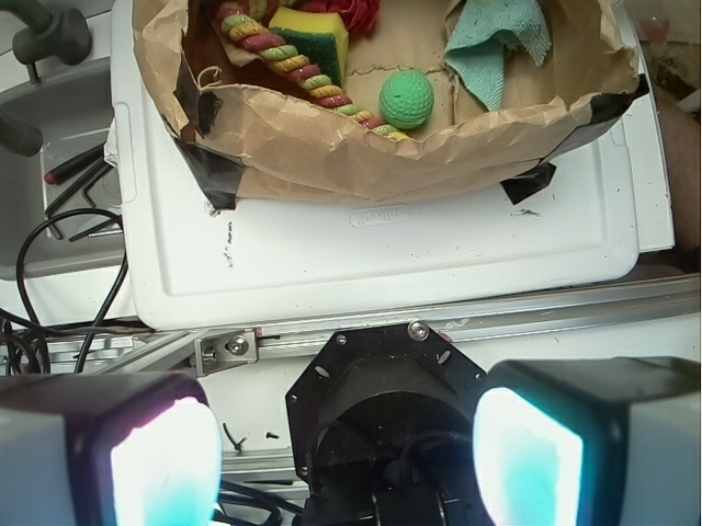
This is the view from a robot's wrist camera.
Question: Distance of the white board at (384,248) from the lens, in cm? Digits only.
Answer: 27.9

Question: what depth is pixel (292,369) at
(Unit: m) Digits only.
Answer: 0.308

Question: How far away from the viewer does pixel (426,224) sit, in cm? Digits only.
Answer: 27.7

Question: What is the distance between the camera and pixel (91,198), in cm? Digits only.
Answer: 39.4

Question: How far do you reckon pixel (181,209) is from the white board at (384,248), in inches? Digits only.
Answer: 6.6

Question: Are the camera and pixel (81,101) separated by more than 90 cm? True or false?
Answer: false

